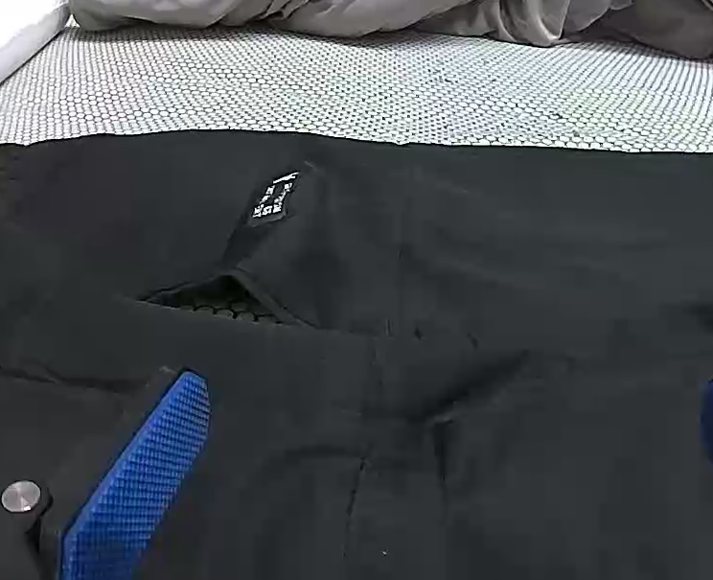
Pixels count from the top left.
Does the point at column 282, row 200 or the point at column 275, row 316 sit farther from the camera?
The point at column 282, row 200.
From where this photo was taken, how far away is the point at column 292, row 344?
28.6 centimeters.
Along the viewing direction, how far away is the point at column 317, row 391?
26.2 centimeters.
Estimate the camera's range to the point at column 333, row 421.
24.8 centimeters.
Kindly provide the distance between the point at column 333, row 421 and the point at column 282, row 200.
18.8 centimeters.
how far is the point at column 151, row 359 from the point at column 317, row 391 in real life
8.8 centimeters.
